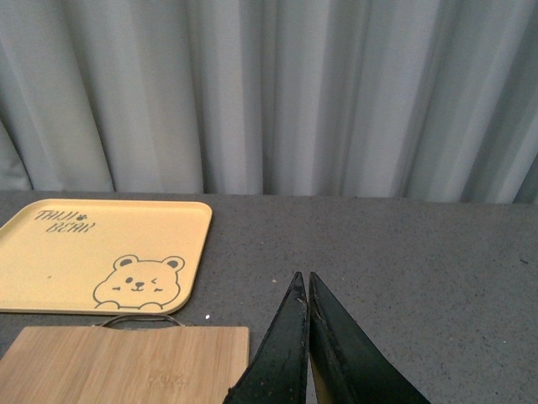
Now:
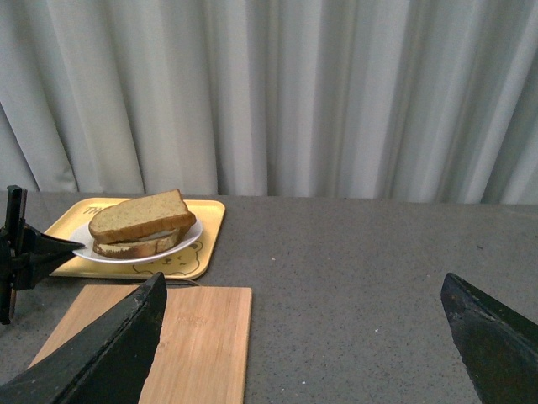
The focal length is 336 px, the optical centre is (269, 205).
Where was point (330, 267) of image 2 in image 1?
[347, 291]
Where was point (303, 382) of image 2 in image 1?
out of view
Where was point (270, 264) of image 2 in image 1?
[270, 289]
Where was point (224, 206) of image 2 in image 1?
[210, 209]
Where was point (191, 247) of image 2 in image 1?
[169, 265]
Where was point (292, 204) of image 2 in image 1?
[294, 205]
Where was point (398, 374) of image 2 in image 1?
out of view
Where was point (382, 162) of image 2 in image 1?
[400, 156]
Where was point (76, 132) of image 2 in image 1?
[24, 118]
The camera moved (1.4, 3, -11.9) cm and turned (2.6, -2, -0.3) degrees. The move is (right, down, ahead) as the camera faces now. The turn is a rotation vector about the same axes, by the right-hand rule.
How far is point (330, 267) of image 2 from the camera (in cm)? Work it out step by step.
Match in image 1: (347, 291)
Lens distortion: small
Corrected for the turn = (347, 291) rotated by (-2.6, 2, 0.3) degrees = (360, 309)
Parallax in y = 309 − 267 = 42 px
Pixels from centre = 309 − 205 = 104 px
Depth = (focal length × move down − pixels from centre × move ahead) ÷ parallax = (336 × 3 − 104 × (-11.9)) ÷ 42 = (1008 − (-1237.6)) ÷ 42 = 2245.6 ÷ 42 = 53.5 cm
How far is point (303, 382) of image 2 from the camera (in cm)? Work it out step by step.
Match in image 1: out of view, so can't triangulate
Depth by eye ≈ 36.5 cm
